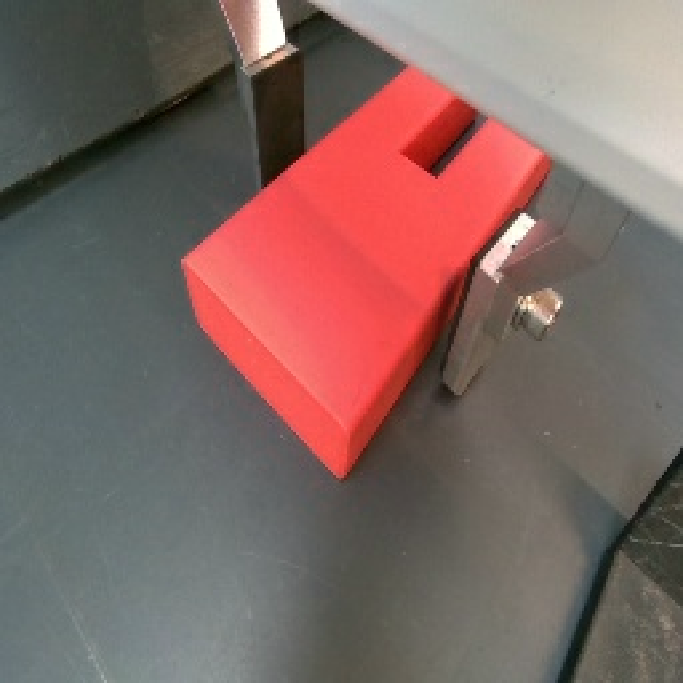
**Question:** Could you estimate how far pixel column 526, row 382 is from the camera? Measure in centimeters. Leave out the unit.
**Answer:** 13.6

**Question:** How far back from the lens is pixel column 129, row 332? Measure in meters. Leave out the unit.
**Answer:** 0.137

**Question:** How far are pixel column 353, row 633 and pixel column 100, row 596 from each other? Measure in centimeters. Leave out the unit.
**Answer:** 6.3

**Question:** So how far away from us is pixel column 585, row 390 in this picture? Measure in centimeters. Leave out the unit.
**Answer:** 13.6

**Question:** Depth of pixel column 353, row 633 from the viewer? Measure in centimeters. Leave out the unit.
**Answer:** 10.1

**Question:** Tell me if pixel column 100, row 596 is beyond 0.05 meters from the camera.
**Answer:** yes

